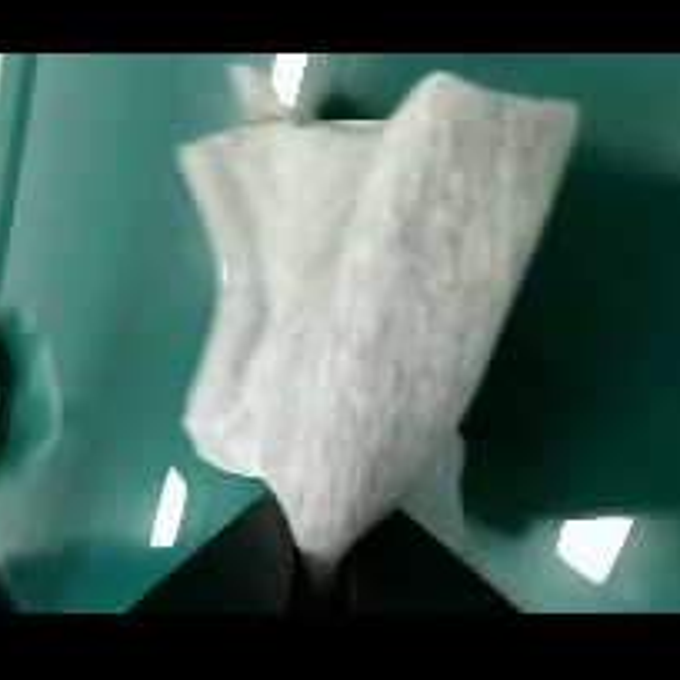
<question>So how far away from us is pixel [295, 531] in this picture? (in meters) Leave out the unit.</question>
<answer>0.13</answer>
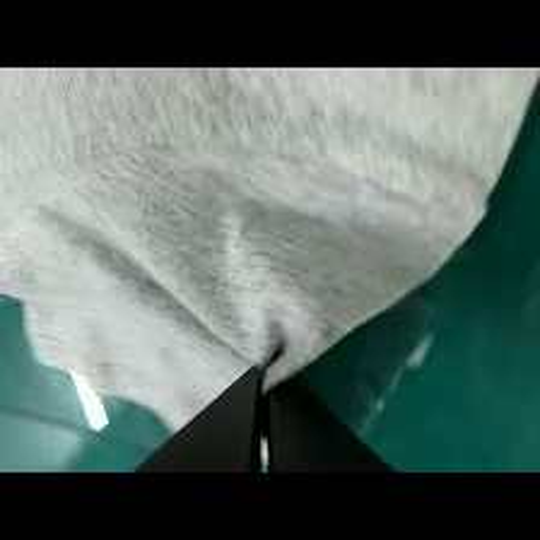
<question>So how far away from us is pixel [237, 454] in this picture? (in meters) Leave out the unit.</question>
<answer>0.11</answer>
